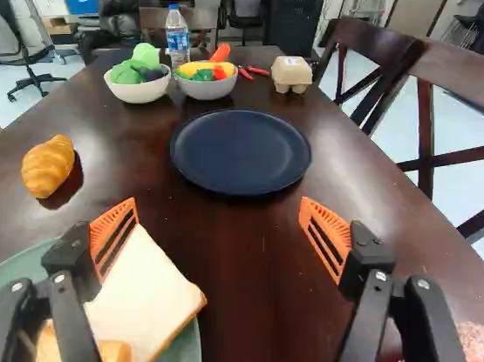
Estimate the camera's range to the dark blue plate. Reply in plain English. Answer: Looks like 15.0 inches.
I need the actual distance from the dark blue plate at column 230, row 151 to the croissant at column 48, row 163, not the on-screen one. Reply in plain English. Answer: The distance is about 11.1 inches.
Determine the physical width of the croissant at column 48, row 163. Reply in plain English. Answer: Approximately 2.5 inches.
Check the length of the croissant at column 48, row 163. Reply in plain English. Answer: It's about 3.8 inches long.
